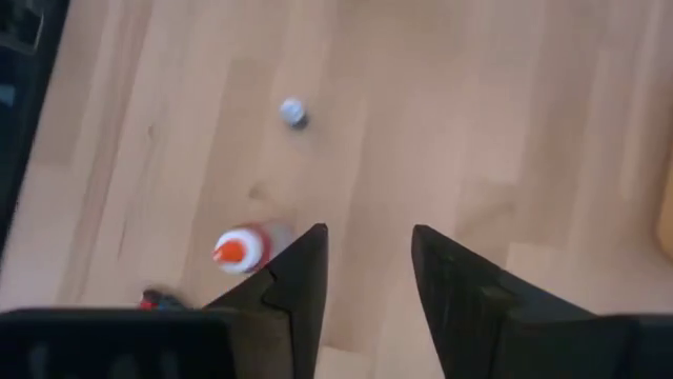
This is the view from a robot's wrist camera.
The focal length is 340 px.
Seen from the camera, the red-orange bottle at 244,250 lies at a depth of 9 inches.
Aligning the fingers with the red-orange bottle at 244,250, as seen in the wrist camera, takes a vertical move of 2 inches down.
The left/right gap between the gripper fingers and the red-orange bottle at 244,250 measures 3 inches left.
